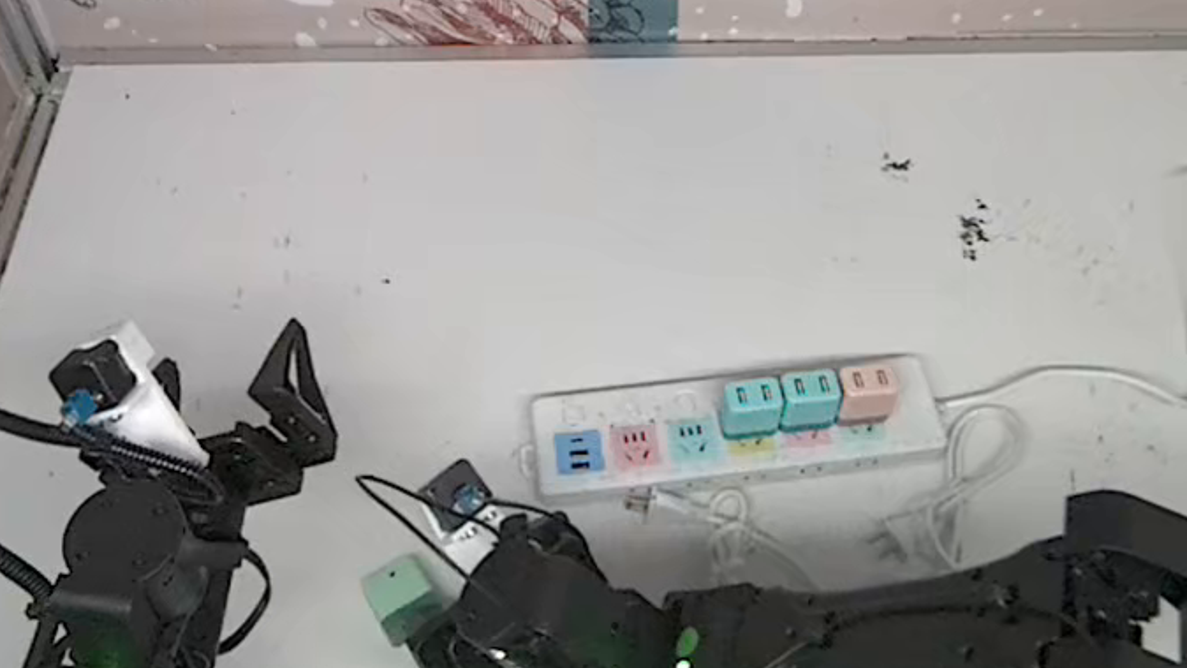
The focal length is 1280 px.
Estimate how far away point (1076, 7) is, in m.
1.253
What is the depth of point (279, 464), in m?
0.738
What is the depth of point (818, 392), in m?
0.914
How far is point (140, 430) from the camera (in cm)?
70.8
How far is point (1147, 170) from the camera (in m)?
1.142
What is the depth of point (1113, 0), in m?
1.233
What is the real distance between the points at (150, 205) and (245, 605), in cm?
49.1
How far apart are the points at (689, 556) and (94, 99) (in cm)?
70.7
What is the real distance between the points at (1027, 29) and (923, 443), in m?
0.507
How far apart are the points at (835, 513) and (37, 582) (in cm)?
54.6
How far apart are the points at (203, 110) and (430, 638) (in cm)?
62.9
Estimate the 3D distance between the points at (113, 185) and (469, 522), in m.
0.578
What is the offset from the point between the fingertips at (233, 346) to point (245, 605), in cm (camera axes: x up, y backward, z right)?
-14.1, 6.8, 2.6
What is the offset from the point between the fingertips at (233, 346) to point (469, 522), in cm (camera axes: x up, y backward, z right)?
-8.8, 8.6, 15.8
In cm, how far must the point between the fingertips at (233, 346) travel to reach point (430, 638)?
22.0
